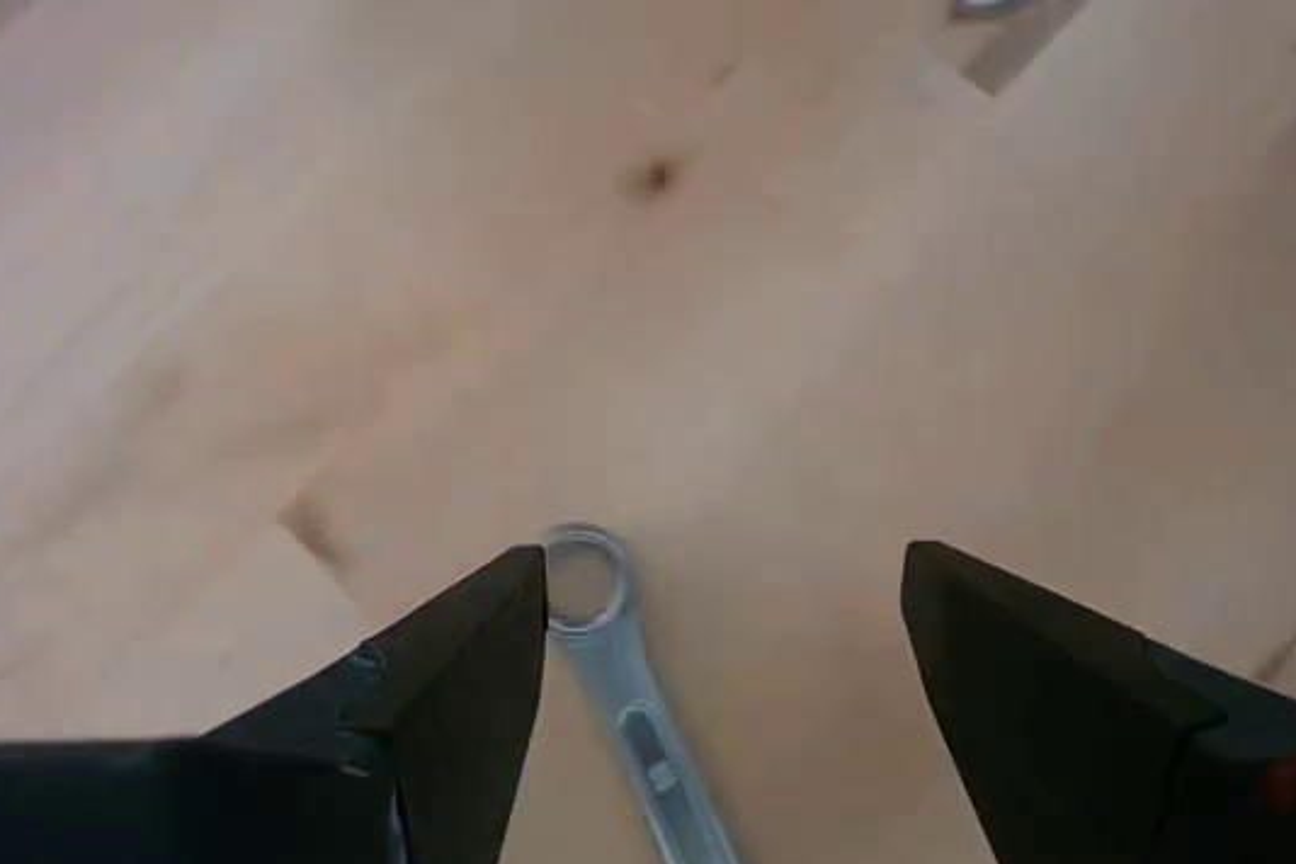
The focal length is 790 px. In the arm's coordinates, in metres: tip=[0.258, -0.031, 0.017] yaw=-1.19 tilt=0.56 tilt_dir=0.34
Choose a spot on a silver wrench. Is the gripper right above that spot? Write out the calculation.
Silver wrench: pixel (624, 692)
Where the gripper would land: (705, 587)
Error right in the picture ≈ -0.014 m
Error up in the picture ≈ -0.018 m
Picture right, in the arm's axes = (cos(yaw), sin(yaw)) = (cos(-1.19), sin(-1.19)) = (0.372, -0.928)
Picture up, in the arm's axes = (-sin(yaw), cos(yaw)) = (0.928, 0.372)
Move = error right × picture right + error up × picture up = -0.014 × (0.372, -0.928) + (-0.018) × (0.928, 0.372) = (-0.022, 0.006) m
Target = tip + move = (0.258, -0.031) + (-0.022, 0.006) = (0.236, -0.025) m
Distance to move = √((-0.022)² + 0.006²) = 0.023 m
Lined up (within 0.02 m)? 0.023 ≥ 0.02, so no
